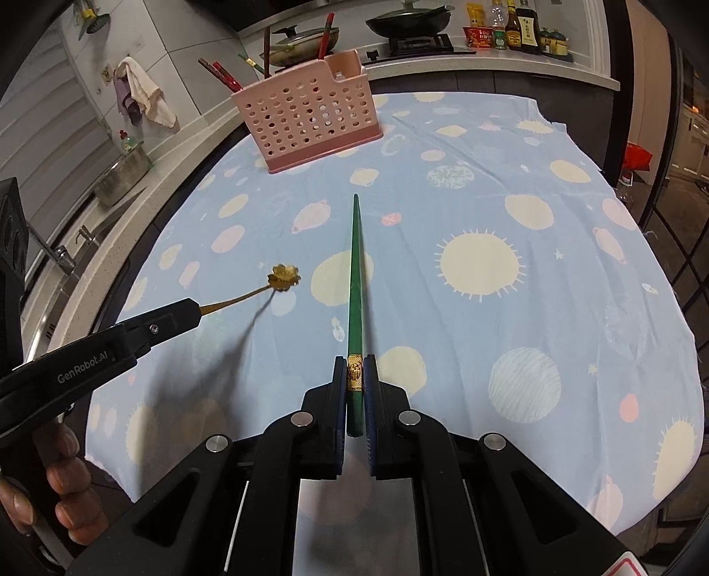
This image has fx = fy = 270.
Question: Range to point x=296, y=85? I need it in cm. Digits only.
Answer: 27.7

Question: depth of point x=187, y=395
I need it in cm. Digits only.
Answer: 18.9

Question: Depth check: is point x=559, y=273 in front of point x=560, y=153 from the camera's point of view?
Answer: Yes.

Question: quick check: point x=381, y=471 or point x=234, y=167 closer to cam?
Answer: point x=381, y=471

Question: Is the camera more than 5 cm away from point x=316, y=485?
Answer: Yes.

